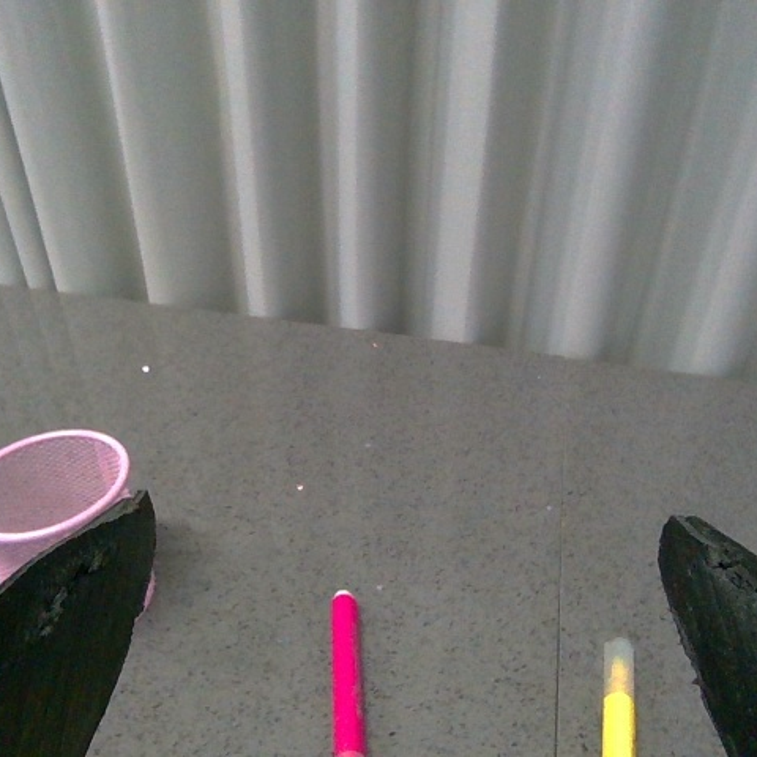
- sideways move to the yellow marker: right 126 millimetres
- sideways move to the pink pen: left 14 millimetres
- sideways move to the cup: left 204 millimetres
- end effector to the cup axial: 221 millimetres
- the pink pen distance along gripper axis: 140 millimetres
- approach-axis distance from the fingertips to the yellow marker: 122 millimetres
